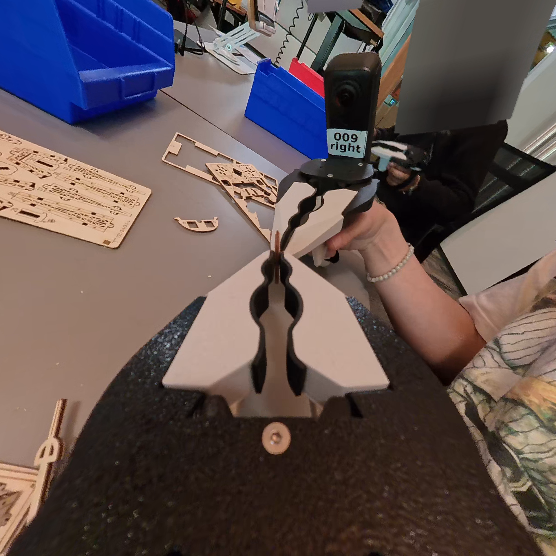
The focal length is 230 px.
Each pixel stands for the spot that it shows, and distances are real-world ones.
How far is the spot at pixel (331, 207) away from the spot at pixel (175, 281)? 0.145 metres
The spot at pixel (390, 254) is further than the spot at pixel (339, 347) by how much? 0.222 metres
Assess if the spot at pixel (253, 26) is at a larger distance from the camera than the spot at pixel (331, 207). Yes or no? Yes
